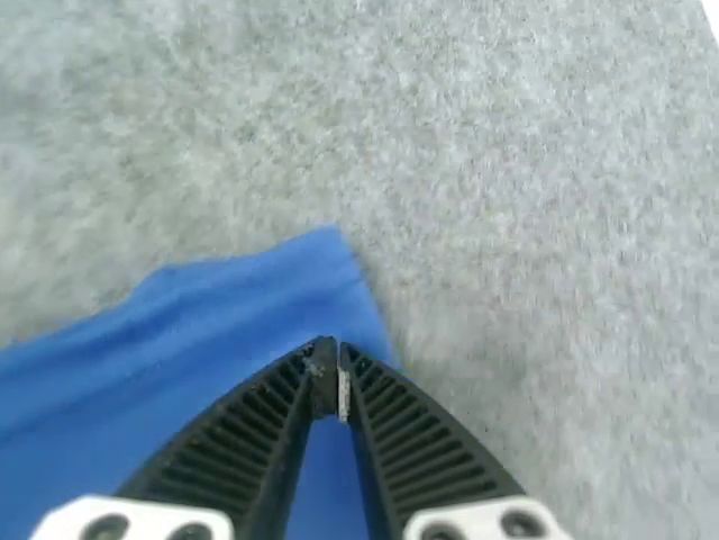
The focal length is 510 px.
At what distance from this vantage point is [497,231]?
0.655ft

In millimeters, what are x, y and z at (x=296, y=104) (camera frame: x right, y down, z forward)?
(-26, -58, 177)

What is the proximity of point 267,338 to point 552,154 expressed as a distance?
0.453 feet

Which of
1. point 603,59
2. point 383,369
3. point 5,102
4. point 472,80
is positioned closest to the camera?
point 383,369

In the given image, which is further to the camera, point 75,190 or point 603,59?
point 603,59

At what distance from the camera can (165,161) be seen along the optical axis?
162 mm

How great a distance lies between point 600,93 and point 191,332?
0.634 ft

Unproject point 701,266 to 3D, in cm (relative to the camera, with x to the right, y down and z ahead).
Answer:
(15.2, -0.2, 23.3)

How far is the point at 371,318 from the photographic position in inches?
6.56

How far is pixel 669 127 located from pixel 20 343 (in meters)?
0.265

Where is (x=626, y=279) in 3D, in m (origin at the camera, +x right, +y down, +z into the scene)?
(0.110, 0.004, 0.218)

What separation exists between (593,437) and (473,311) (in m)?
0.075

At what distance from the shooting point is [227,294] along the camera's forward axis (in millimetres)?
153

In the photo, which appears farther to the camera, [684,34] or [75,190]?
[684,34]

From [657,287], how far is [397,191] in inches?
5.02

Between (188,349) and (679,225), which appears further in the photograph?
(679,225)

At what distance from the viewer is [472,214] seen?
196 millimetres

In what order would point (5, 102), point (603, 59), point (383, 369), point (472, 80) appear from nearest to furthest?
1. point (383, 369)
2. point (5, 102)
3. point (472, 80)
4. point (603, 59)

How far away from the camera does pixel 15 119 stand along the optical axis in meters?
0.148

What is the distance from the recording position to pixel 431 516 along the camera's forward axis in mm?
75

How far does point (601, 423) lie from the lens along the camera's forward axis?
0.688 feet

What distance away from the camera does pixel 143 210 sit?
15.9cm

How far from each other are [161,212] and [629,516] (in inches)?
8.57
